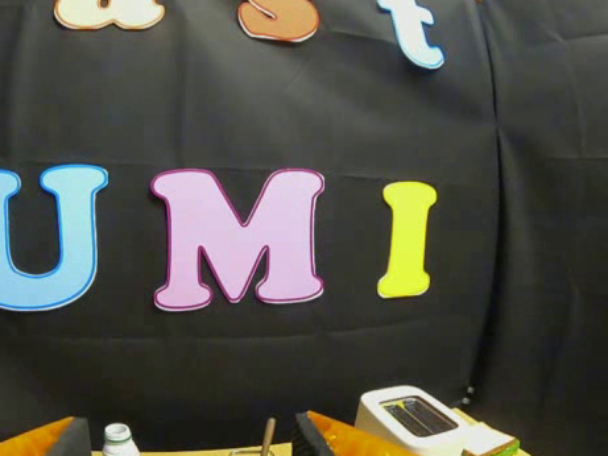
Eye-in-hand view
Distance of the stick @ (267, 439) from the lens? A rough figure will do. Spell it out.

five hundred ninety-three millimetres

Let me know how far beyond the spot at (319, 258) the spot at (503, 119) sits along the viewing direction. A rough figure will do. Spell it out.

two hundred thirty-four millimetres

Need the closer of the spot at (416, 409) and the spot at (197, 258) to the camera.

the spot at (416, 409)

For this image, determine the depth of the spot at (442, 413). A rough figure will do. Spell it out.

six hundred nine millimetres

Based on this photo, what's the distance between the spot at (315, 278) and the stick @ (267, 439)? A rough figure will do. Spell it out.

three hundred eighty-four millimetres

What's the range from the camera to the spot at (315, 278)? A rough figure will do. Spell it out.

eight hundred sixty-eight millimetres

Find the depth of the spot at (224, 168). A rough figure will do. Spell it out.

seven hundred ninety-five millimetres

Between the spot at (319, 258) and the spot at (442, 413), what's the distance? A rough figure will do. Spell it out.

four hundred twenty-seven millimetres

